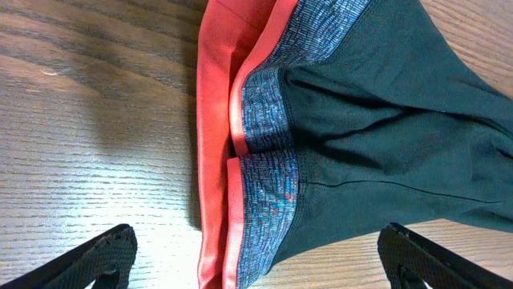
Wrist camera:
(1) Tell me whether the black fabric near (401, 123) sits left of the fingers.
A: No B: Yes
Solution: A
(2) How far forward is the black fabric near (401, 123), measured from the fingertips along where the gripper points?
A: 44 millimeters B: 146 millimeters C: 265 millimeters D: 80 millimeters
Solution: B
